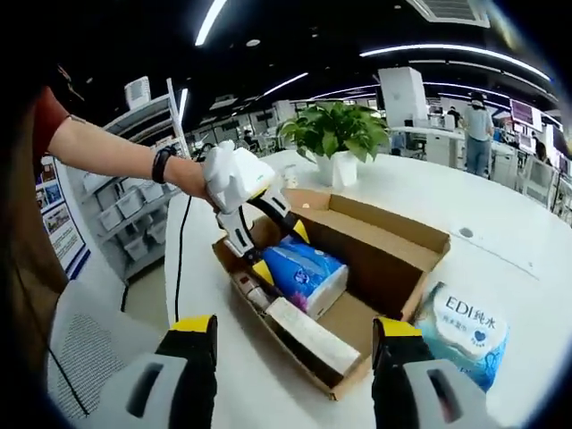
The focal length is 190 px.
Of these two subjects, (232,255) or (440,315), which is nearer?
(440,315)

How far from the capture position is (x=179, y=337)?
0.232 ft

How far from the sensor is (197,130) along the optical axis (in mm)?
4850

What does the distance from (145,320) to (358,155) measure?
1944 millimetres

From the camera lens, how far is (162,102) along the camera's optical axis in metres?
1.28

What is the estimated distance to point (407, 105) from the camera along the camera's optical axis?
11.110 feet

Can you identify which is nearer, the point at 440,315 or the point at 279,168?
the point at 440,315

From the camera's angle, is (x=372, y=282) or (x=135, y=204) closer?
(x=372, y=282)

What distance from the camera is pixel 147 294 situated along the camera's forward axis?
4.696ft

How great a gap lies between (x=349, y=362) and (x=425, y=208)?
17.78 inches

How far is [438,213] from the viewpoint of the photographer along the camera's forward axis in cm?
38.7

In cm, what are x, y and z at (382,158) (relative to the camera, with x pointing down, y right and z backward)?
(-39.5, 47.8, -89.9)

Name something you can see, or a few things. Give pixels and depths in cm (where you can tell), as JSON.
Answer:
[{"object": "potted plant", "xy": [340, 138], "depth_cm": 51.8}, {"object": "white table", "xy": [519, 250]}, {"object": "box", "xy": [393, 246]}, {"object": "wet wipes pack", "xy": [459, 327]}]

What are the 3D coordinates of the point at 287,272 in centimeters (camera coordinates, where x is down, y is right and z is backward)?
(5.7, -1.0, -25.5)

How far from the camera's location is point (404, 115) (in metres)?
3.62

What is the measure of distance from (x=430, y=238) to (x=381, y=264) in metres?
0.15

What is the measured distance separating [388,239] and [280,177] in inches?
27.12

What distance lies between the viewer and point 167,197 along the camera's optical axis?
1.69 m
